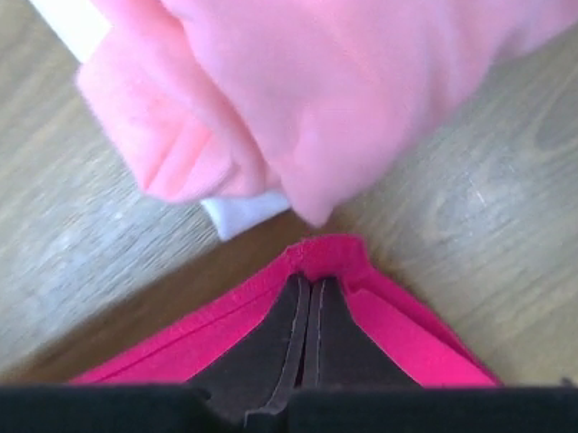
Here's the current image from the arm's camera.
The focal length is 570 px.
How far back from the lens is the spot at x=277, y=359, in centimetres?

9.1 centimetres.

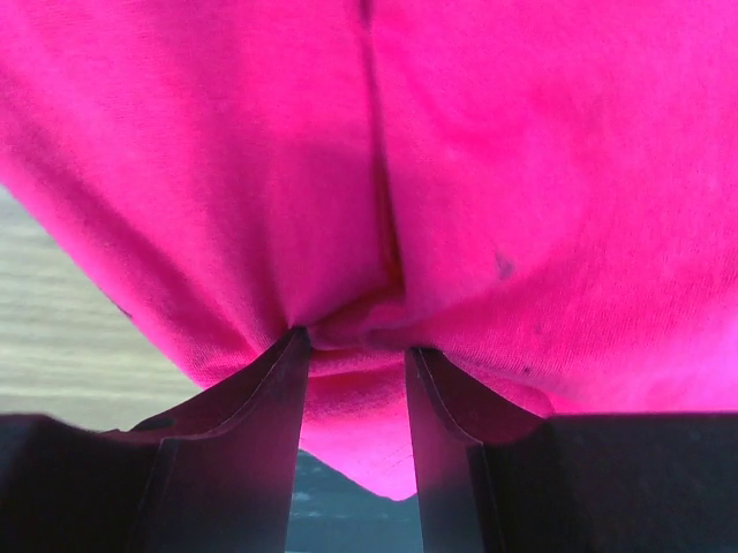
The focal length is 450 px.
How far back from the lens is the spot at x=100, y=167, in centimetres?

10.4 centimetres.

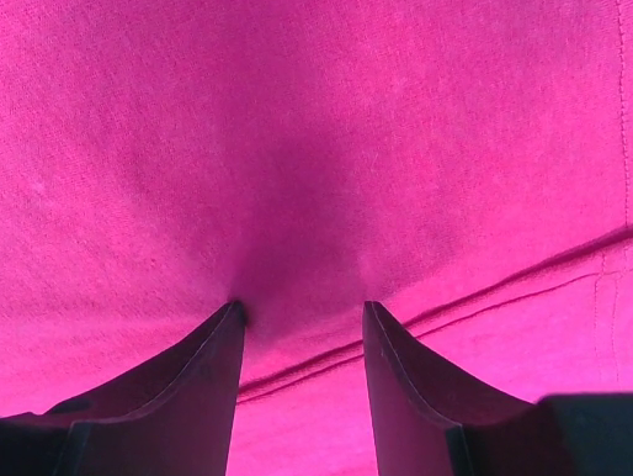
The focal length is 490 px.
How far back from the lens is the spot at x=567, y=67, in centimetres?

11.9 centimetres.

